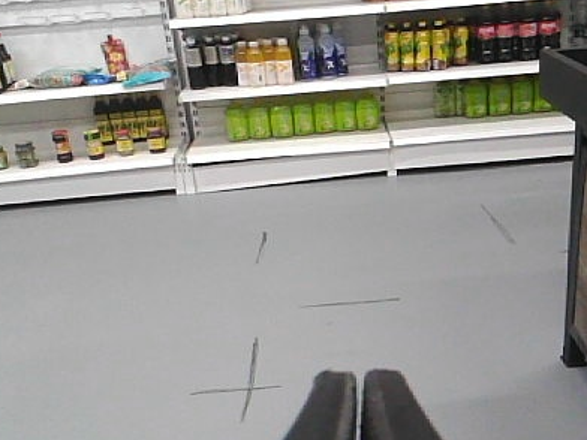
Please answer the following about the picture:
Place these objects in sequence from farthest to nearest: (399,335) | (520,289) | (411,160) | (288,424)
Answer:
(411,160) > (520,289) > (399,335) > (288,424)

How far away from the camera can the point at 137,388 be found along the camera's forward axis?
6.320 feet

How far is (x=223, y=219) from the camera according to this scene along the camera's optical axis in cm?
290.7

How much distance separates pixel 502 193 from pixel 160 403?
1.636 m

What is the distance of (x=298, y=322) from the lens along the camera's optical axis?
6.784ft

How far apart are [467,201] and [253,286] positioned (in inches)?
39.35

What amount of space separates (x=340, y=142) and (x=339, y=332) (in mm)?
1420

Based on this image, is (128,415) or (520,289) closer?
(128,415)

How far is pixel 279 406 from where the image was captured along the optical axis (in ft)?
5.592

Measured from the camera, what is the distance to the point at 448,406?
162.9 centimetres

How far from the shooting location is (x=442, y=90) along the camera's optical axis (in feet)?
11.133

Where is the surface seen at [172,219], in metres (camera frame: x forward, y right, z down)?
(2.961, -0.471, -0.001)

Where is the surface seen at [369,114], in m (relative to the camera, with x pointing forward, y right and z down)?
(3.327, 0.340, -0.475)

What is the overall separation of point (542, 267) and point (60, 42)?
234.8 centimetres

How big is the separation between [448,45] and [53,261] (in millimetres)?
1834

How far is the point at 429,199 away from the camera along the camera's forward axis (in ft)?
9.506

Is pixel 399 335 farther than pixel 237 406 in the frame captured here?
Yes

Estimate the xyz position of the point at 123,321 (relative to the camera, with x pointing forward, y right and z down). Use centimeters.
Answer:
(230.7, -51.5, 31.0)

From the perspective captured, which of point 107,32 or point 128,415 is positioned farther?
point 107,32

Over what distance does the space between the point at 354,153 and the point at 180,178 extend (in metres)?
0.751

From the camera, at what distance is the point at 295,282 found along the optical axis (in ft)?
7.597

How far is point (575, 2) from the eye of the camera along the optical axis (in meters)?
3.255

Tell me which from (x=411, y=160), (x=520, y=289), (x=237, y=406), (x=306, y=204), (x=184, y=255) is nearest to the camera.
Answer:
(x=237, y=406)
